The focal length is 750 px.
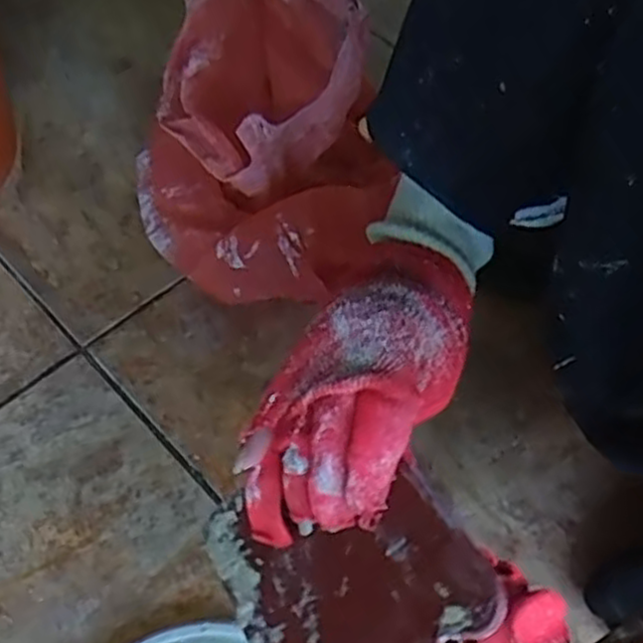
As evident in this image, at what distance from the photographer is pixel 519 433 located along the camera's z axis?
50.1 cm

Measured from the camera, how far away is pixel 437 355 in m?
0.342

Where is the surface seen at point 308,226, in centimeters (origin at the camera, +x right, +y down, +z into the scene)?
(-0.8, -6.2, 49.0)

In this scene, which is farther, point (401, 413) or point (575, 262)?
point (401, 413)

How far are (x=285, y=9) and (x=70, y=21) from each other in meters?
0.350

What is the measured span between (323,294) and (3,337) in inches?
9.29

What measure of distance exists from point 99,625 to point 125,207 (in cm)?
32.7

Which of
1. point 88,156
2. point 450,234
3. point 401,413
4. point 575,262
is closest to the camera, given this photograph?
point 575,262

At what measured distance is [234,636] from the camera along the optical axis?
41.9 cm

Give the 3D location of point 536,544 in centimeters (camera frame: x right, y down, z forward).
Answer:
(13.2, 13.7, 45.6)

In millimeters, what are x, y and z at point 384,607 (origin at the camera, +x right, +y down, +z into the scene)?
(25, 115, 299)

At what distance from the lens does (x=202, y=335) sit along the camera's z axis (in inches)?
21.44

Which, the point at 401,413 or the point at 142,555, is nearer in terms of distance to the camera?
the point at 401,413

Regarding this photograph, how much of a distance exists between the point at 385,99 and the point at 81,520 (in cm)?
32.5

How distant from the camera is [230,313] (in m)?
0.552

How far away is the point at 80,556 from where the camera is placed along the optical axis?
1.492 feet

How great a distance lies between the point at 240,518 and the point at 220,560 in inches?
0.97

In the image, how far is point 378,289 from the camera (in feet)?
1.126

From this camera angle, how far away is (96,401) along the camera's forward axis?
51.3cm

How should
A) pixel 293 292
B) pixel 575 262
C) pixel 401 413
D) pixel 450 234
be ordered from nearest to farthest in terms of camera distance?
pixel 575 262, pixel 401 413, pixel 450 234, pixel 293 292

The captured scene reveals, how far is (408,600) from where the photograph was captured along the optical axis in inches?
11.44

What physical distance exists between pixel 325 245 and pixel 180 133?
129 mm

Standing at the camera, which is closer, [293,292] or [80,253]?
[293,292]
